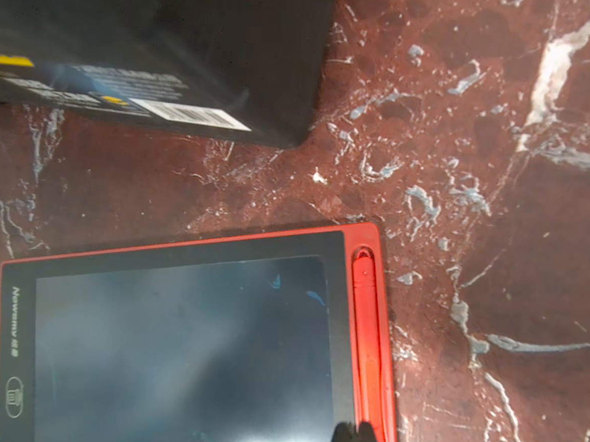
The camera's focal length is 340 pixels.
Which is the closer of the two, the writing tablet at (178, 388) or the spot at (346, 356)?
The spot at (346, 356).

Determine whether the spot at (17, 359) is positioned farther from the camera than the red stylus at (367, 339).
Yes.

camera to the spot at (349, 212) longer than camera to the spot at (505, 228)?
Yes.

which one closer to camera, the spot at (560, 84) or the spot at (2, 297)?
The spot at (560, 84).

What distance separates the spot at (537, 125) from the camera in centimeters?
12.5 centimetres.

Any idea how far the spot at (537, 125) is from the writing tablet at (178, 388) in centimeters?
19.4 centimetres.

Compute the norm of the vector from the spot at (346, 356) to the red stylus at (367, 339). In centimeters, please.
1.2 centimetres.

